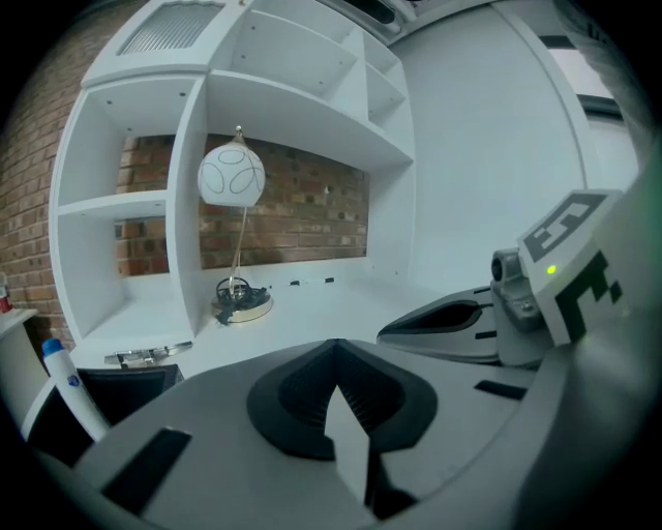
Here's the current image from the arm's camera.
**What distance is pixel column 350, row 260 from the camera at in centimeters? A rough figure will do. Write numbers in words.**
seventy centimetres

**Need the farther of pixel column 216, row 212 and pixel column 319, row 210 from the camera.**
pixel column 319, row 210

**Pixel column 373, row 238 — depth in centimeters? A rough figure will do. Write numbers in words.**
seventy-four centimetres

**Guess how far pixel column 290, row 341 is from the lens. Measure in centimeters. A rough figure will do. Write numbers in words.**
twenty-five centimetres

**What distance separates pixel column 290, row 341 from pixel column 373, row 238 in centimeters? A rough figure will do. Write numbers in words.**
sixty-one centimetres

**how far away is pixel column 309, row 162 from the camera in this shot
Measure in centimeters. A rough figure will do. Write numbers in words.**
fifty-nine centimetres

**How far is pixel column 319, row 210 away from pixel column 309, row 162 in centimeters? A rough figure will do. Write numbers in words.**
twenty-one centimetres

